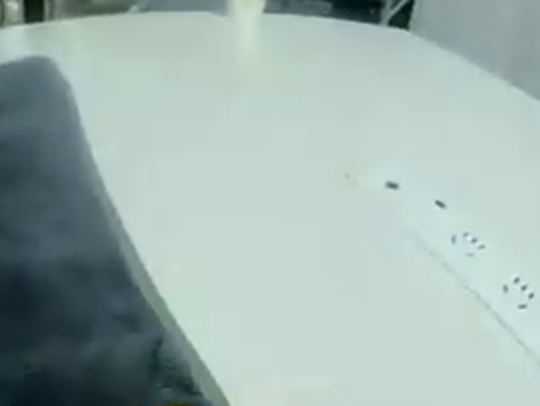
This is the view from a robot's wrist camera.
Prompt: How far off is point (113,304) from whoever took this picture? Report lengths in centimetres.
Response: ~14.5 cm

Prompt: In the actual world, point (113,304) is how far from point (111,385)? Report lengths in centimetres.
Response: ~3.5 cm

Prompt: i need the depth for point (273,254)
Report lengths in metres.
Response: ~0.189 m

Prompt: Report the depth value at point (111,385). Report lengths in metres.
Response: ~0.118 m

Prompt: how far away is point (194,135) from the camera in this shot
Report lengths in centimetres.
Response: ~26.7 cm

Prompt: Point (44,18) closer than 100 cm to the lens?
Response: yes

